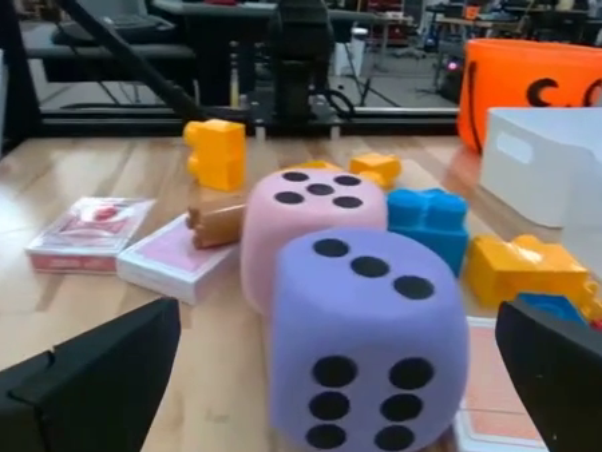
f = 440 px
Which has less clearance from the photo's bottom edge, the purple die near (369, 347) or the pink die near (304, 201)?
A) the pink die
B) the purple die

B)

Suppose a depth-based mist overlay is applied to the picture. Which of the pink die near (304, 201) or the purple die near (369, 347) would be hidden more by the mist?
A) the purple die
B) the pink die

B)

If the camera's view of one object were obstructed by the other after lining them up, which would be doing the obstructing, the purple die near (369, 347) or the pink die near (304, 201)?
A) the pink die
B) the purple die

B)

